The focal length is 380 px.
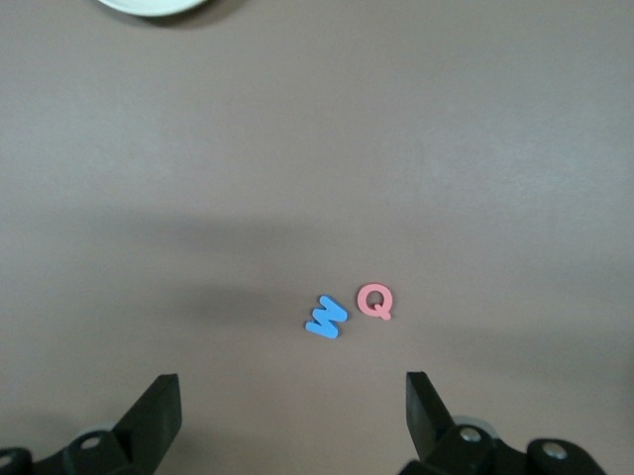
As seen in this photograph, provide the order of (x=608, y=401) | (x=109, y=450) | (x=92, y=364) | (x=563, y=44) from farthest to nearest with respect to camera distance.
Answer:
(x=92, y=364) → (x=608, y=401) → (x=563, y=44) → (x=109, y=450)

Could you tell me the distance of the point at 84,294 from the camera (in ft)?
1.31

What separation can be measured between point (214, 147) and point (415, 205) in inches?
7.86

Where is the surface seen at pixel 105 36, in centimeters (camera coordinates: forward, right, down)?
(37.0, -20.8, -19.8)

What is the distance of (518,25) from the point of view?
33.1cm

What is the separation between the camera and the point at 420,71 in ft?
1.13

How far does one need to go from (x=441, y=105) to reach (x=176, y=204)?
26.9cm

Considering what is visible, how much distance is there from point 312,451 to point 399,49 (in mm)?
403

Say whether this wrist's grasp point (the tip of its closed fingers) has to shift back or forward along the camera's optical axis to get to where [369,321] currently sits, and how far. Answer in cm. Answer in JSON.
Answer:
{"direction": "forward", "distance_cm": 20.9}

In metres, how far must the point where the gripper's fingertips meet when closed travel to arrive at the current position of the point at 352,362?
0.23

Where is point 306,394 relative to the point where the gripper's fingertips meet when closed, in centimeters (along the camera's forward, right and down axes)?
(22.4, -0.2, 9.8)

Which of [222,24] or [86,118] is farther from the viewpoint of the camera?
[86,118]

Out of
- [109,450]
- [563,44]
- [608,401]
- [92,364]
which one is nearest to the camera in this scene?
[109,450]

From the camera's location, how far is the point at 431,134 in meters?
0.35

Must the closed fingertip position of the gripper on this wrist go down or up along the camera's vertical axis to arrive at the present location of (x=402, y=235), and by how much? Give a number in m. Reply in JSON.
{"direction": "up", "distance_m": 0.064}

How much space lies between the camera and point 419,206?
357 millimetres

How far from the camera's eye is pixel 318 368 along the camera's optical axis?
38.3 cm

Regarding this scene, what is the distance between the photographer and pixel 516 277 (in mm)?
354

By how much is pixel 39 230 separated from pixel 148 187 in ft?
0.43

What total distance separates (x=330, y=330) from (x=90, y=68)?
0.35m

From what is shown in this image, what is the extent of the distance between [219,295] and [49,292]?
0.619ft

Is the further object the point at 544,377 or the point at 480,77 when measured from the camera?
the point at 544,377

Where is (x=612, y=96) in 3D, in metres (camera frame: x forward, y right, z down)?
(0.330, 0.255, -0.124)

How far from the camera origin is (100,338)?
404mm

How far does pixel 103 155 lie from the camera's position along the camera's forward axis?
382mm

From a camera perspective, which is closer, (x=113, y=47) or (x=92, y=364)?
(x=113, y=47)

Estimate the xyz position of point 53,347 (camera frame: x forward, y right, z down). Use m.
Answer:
(0.411, -0.287, 0.118)
